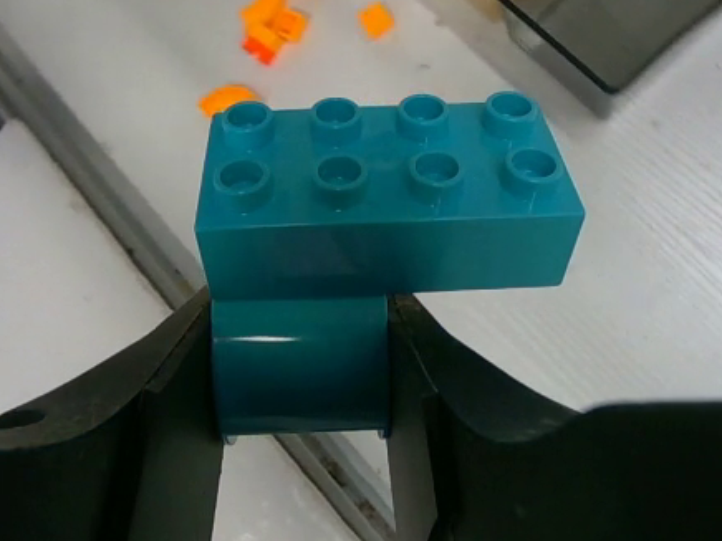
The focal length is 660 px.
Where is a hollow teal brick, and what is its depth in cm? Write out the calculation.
Location: (336, 199)
Edge pixels: (199, 204), (573, 187)
Size in pixels = sqrt((573 - 199)**2 + (204 - 187)**2) = 374 px
Real size ~ 6.3 cm
Distance from the camera = focal length * real size / size in pixels = 660 * 6.3 / 374 = 11.1 cm
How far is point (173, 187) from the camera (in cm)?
42.5
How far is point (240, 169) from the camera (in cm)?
11.2
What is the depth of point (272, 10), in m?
0.405
